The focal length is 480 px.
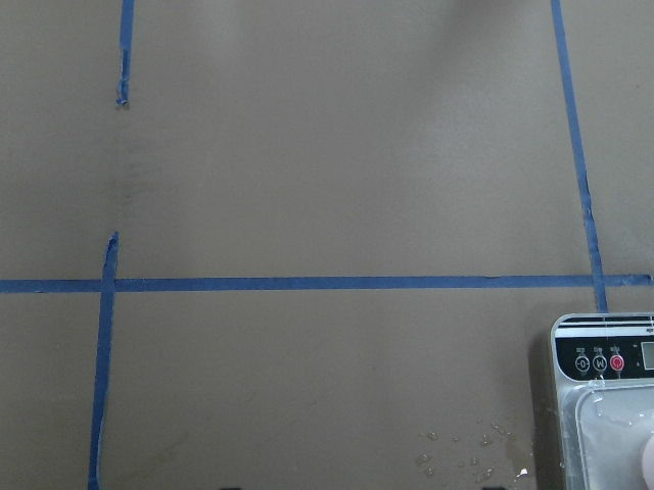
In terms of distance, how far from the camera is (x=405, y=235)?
394 mm

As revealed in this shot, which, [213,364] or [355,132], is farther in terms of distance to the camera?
[355,132]

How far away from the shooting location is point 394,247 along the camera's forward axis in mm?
391

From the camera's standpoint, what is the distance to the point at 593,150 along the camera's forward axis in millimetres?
431

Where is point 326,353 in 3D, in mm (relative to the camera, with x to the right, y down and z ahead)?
(-1, 82, 367)

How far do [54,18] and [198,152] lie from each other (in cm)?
16.9

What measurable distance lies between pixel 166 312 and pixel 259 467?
0.132m

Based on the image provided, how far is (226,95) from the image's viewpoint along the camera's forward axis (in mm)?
400

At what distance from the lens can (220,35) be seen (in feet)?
1.347

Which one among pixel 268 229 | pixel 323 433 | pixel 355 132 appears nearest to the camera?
pixel 323 433

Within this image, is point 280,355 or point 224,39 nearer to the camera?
point 280,355

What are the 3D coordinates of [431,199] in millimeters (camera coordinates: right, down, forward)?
(88, -41, 403)

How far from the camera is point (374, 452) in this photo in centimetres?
35.6

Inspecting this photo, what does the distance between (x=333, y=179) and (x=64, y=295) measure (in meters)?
0.225

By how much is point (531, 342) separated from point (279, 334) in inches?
8.08

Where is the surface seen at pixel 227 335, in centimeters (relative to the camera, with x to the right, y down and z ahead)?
(-7.6, 6.7, 36.1)

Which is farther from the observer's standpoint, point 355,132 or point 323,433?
point 355,132

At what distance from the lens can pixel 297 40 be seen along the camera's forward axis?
0.418 meters

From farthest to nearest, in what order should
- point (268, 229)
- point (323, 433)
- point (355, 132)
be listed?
point (355, 132)
point (268, 229)
point (323, 433)

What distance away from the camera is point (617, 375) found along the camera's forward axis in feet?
1.210

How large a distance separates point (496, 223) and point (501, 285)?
53mm

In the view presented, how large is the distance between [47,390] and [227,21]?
1.078 feet

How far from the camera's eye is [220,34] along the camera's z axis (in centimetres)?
41.1
